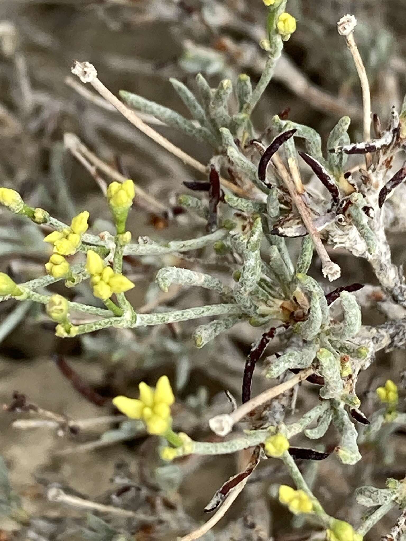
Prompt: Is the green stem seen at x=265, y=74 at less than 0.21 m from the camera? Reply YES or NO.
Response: YES

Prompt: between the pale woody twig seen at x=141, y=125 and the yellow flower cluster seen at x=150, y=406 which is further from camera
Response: the pale woody twig

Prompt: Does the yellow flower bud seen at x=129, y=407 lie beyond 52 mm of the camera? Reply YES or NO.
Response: YES

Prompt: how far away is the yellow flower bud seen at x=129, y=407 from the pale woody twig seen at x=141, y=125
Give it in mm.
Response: 45 mm

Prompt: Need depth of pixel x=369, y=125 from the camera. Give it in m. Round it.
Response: 0.13 m

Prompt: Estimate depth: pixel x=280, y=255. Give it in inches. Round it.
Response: 5 in

